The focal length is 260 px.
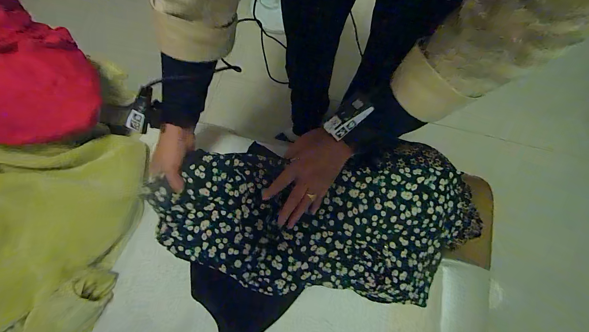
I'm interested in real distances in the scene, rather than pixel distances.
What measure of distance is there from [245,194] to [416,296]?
38.1 cm

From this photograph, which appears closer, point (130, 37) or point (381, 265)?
point (381, 265)

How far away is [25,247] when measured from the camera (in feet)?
1.494

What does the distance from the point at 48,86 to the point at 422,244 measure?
2.358 ft

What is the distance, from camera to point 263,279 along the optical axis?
1.437 ft

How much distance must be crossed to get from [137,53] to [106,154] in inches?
50.50

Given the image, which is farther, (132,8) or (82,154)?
(132,8)

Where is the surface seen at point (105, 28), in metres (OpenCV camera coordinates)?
(-1.007, -0.732, 1.381)

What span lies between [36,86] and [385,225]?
2.100 feet

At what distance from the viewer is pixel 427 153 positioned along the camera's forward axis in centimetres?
52.2

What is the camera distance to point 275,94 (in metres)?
1.043

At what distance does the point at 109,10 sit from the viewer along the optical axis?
1.387m

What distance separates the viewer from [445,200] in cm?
48.5

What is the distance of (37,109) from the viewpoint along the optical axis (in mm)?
428

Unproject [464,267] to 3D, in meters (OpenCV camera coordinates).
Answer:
(0.413, 0.246, 0.632)

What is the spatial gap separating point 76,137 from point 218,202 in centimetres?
29.1

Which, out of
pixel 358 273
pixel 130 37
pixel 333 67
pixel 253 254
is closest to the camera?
pixel 253 254

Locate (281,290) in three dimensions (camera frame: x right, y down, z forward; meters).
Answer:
(-0.024, 0.217, 0.453)

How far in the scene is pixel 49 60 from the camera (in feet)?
1.452

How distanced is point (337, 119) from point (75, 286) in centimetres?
53.6

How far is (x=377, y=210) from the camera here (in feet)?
1.556

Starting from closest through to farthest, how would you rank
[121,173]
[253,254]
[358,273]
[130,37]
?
[253,254]
[358,273]
[121,173]
[130,37]

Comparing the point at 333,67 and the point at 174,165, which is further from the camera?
the point at 333,67
